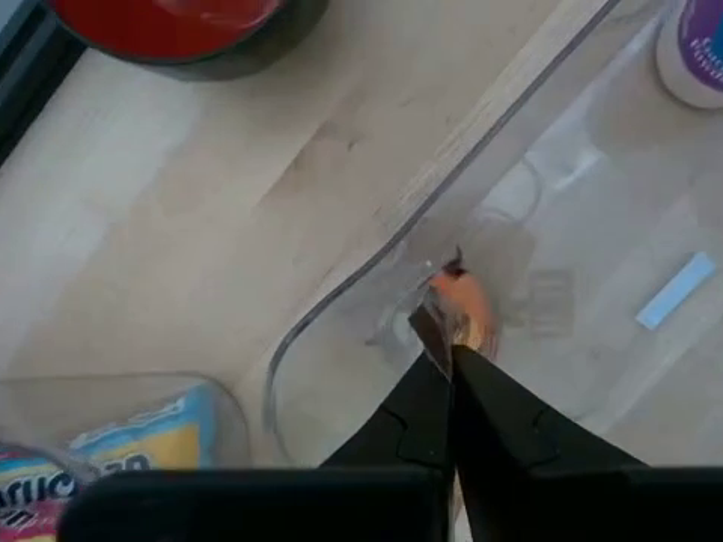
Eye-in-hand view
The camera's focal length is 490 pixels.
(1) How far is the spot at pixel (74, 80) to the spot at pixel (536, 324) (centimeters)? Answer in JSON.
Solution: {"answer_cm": 24.2}
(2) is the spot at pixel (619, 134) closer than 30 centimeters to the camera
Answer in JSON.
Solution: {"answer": true}
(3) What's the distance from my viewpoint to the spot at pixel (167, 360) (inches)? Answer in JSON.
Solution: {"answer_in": 9.4}
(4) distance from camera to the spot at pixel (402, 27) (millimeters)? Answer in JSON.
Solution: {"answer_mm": 211}
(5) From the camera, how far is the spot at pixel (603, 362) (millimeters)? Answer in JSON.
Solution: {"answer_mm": 204}
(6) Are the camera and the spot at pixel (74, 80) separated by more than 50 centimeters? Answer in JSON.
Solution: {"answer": false}
